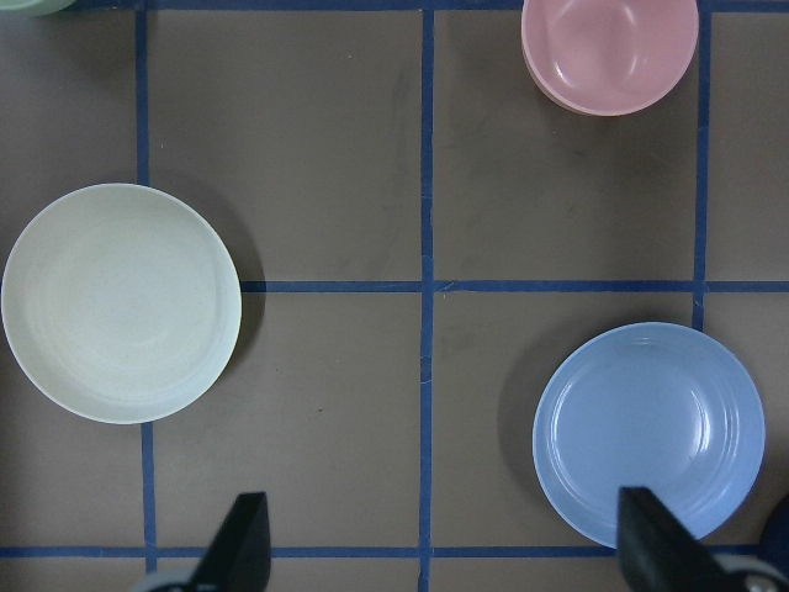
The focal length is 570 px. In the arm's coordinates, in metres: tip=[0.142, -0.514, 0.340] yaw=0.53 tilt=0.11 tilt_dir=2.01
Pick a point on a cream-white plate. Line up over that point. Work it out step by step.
Cream-white plate: at (121, 302)
Going straight down, the gripper lands at: (409, 362)
Error right in the picture ≈ -0.248 m
Error up in the picture ≈ 0.058 m
Picture right, in the arm's axes = (cos(yaw), sin(yaw)) = (cos(0.53), sin(0.53)) = (0.863, 0.506)
Picture up, in the arm's axes = (-sin(yaw), cos(yaw)) = (-0.506, 0.863)
Move = error right × picture right + error up × picture up = -0.248 × (0.863, 0.506) + 0.058 × (-0.506, 0.863) = (-0.243, -0.075) m
New position = tip + move = (0.142, -0.514) + (-0.243, -0.075) = (-0.101, -0.589) m
Distance to move = √((-0.243)² + (-0.075)²) = 0.254 m
Lined up before moving (within 0.02 m)? 0.254 ≥ 0.02, so no
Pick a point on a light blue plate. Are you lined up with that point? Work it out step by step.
Light blue plate: at (650, 434)
Going straight down, the gripper lands at: (409, 362)
Error right in the picture ≈ 0.213 m
Error up in the picture ≈ -0.069 m
Picture right, in the arm's axes = (cos(yaw), sin(yaw)) = (cos(0.53), sin(0.53)) = (0.863, 0.506)
Picture up, in the arm's axes = (-sin(yaw), cos(yaw)) = (-0.506, 0.863)
Move = error right × picture right + error up × picture up = 0.213 × (0.863, 0.506) + (-0.069) × (-0.506, 0.863) = (0.219, 0.048) m
New position = tip + move = (0.142, -0.514) + (0.219, 0.048) = (0.361, -0.466) m
Distance to move = √(0.219² + 0.048²) = 0.224 m
Lined up (within 0.02 m)? 0.224 ≥ 0.02, so no
